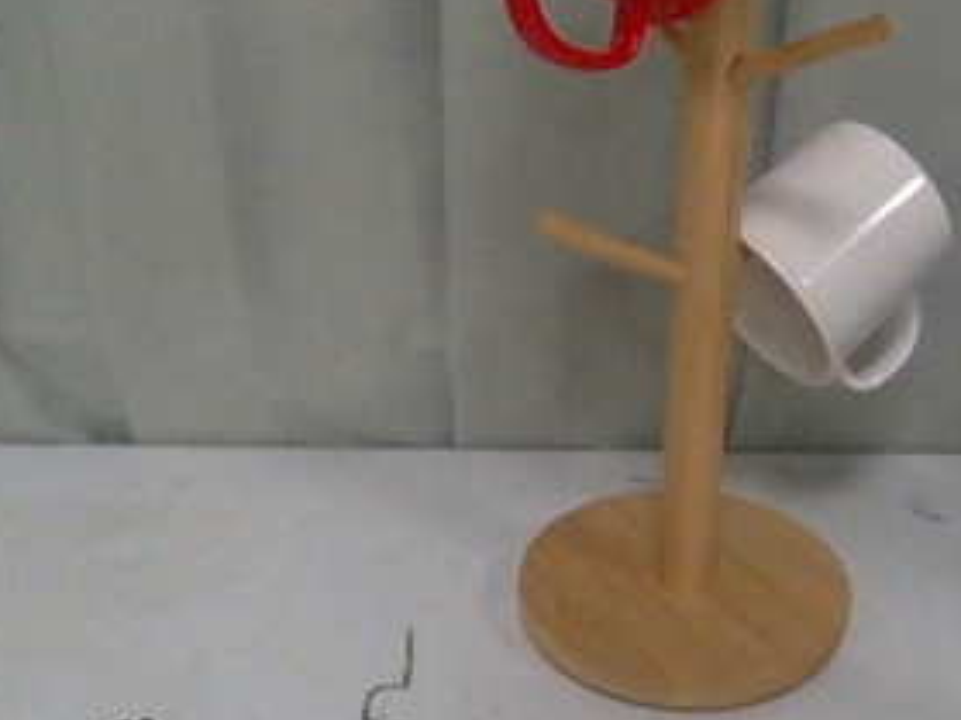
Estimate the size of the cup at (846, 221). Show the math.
True size ≈ 9.0 cm
Opposite edges: (795, 376), (877, 131)
Size in the image = √((877 − 795)² + (376 − 131)²) = 258 px
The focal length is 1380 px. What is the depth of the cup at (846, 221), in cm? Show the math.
Distance = focal length × true size ÷ size in the image = 1380 × 9.0 ÷ 258 = 48.1 cm
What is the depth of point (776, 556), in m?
0.54
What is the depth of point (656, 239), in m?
0.55
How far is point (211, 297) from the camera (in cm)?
56.7
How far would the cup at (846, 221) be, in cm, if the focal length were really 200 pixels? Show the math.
Distance = focal length × true size ÷ size in the image = 200 × 9.0 ÷ 258 = 7.0 cm
